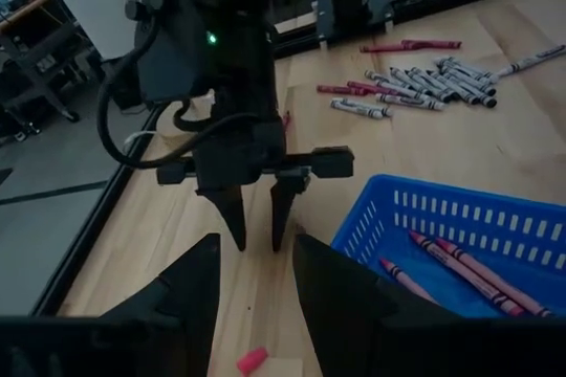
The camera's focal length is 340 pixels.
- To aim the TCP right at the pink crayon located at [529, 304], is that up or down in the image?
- Down.
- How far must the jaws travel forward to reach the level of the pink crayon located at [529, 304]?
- 8.4 centimeters.
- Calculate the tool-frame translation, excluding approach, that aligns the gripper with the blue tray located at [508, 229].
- 18.1 centimeters to the right, then 4.9 centimeters down.
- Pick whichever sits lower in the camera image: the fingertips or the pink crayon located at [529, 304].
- The pink crayon located at [529, 304].
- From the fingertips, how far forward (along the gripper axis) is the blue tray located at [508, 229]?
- 11.4 centimeters.
